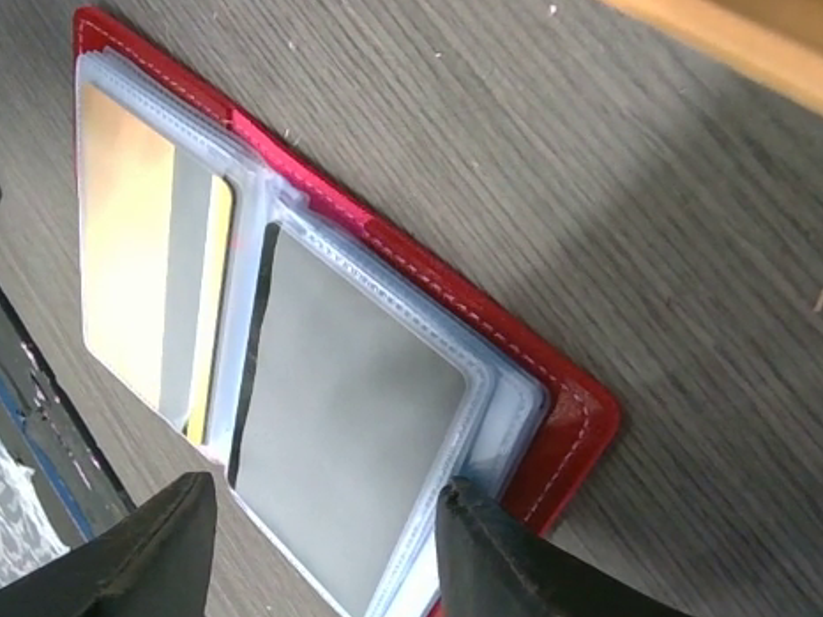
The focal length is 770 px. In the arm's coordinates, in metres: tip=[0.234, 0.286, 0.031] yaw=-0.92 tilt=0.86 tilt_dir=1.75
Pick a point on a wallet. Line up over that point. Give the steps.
Wallet: pixel (338, 370)
Going straight down, the gripper lands at: (371, 462)
Gap right in the picture ≈ -0.009 m
Gap up in the picture ≈ 0.018 m
Picture right, in the arm's axes = (cos(yaw), sin(yaw)) = (cos(-0.92), sin(-0.92)) = (0.606, -0.796)
Picture up, in the arm's axes = (-sin(yaw), cos(yaw)) = (0.796, 0.606)
Move = gap right * picture right + gap up * picture up = -0.009 * (0.606, -0.796) + 0.018 * (0.796, 0.606) = (0.009, 0.018) m
Goal = tip + move = (0.234, 0.286) + (0.009, 0.018) = (0.243, 0.304) m
Length of the move = sqrt(0.009^2 + 0.018^2) = 0.02012 m
Lined up before moving (within 0.02 m)? 0.02012 >= 0.02, so no
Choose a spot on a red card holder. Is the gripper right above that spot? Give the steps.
Red card holder: pixel (573, 437)
Going straight down, the gripper lands at: (371, 462)
Gap right in the picture ≈ 0.041 m
Gap up in the picture ≈ 0.022 m
Picture right, in the arm's axes = (cos(yaw), sin(yaw)) = (cos(-0.92), sin(-0.92)) = (0.606, -0.796)
Picture up, in the arm's axes = (-sin(yaw), cos(yaw)) = (0.796, 0.606)
Move = gap right * picture right + gap up * picture up = 0.041 * (0.606, -0.796) + 0.022 * (0.796, 0.606) = (0.042, -0.019) m
Goal = tip + move = (0.234, 0.286) + (0.042, -0.019) = (0.276, 0.267) m
Length of the move = sqrt(0.042^2 + (-0.019)^2) = 0.046 m
Lined up (within 0.02 m)? 0.046 >= 0.02, so no
